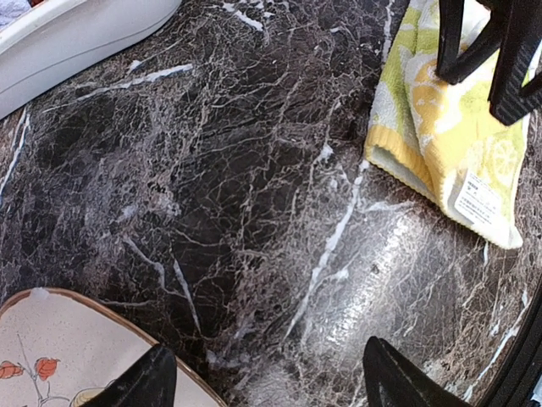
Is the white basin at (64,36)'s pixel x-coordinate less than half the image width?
Yes.
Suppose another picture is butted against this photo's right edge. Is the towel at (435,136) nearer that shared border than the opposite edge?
Yes.
